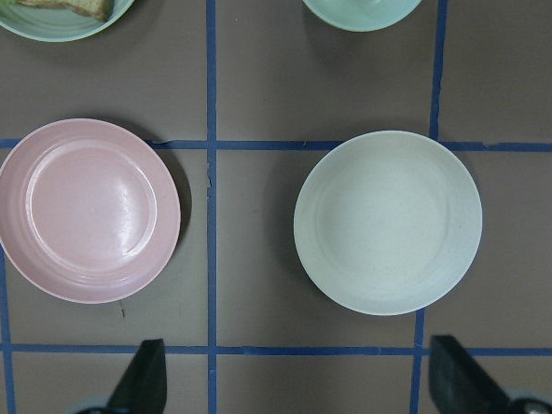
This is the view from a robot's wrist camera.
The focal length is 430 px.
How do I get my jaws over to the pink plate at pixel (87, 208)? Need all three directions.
left: 20.9 cm, up: 0.4 cm, forward: 33.1 cm
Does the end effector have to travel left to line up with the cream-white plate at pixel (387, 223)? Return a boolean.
false
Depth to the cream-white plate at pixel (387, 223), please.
48.4 cm
